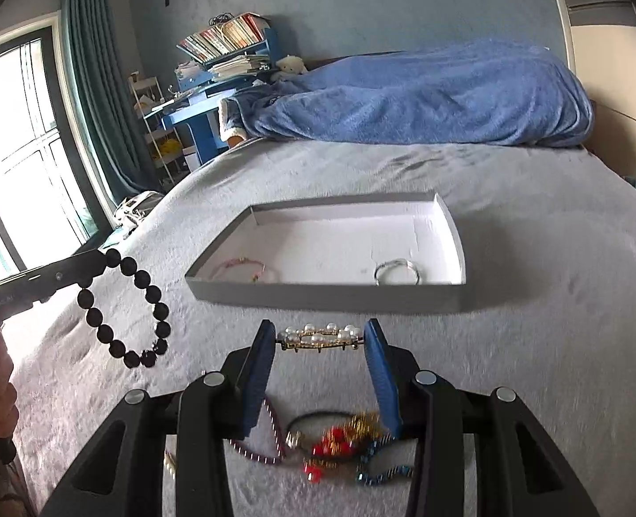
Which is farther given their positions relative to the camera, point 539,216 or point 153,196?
point 153,196

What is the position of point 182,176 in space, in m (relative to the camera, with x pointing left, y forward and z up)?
(1.117, 1.989, 0.679)

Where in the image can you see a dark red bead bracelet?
(272, 436)

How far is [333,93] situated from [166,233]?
0.767m

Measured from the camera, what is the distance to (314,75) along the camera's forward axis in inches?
41.83

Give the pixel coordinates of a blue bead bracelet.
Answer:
(381, 469)

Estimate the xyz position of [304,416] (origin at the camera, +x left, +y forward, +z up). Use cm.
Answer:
(1.0, 17.5, -11.6)

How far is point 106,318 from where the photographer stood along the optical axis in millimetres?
311

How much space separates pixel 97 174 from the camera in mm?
1421

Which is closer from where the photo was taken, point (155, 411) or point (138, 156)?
point (155, 411)

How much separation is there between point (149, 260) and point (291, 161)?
454 millimetres

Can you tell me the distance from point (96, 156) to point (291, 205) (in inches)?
73.03

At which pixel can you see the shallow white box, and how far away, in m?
(447, 224), 0.290 m

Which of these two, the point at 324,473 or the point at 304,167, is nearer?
the point at 324,473

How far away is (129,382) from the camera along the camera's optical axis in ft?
0.716

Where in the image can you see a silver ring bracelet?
[397,271]

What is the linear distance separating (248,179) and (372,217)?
15.62 inches

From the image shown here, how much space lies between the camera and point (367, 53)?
1272 mm

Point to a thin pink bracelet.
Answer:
[239,267]

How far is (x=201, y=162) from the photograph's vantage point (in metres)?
1.754

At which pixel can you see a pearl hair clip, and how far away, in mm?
[321,337], 128 mm

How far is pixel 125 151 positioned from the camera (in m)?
1.521

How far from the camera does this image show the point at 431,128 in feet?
2.380
